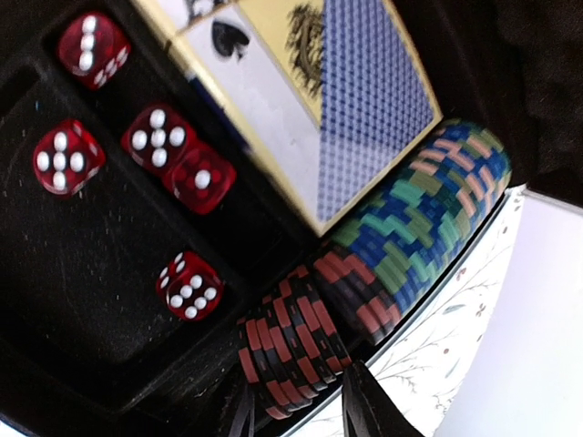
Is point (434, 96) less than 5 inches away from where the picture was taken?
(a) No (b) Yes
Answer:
b
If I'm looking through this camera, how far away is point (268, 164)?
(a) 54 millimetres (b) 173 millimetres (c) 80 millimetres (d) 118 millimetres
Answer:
c
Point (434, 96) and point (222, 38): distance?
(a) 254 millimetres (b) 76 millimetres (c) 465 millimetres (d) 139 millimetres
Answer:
b
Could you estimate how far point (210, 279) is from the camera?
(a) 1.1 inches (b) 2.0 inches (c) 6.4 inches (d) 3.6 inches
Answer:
d
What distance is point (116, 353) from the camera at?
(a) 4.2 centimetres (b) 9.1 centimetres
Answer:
b
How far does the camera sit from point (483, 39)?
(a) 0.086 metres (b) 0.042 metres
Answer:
a
